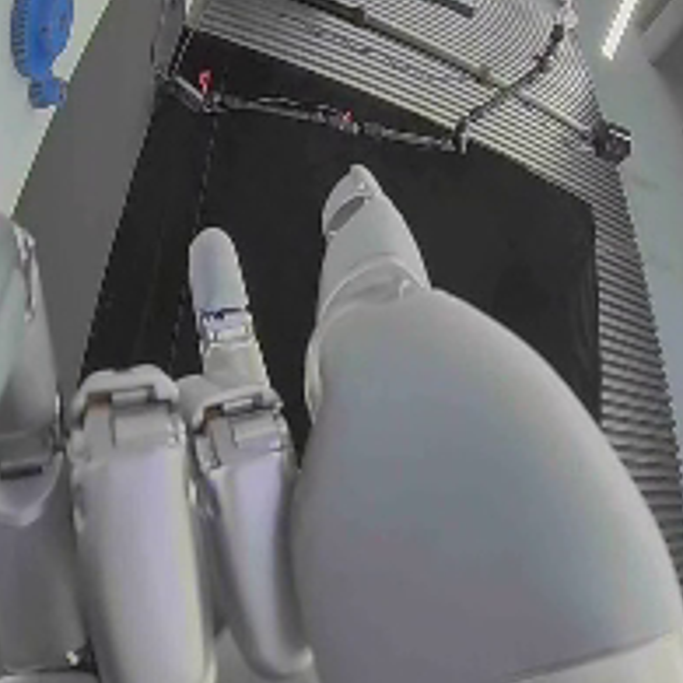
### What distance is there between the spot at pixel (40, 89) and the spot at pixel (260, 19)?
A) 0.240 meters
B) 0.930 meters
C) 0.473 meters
B) 0.930 meters

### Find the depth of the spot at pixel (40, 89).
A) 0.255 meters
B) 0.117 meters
A) 0.255 meters

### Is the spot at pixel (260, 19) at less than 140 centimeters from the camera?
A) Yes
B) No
A) Yes

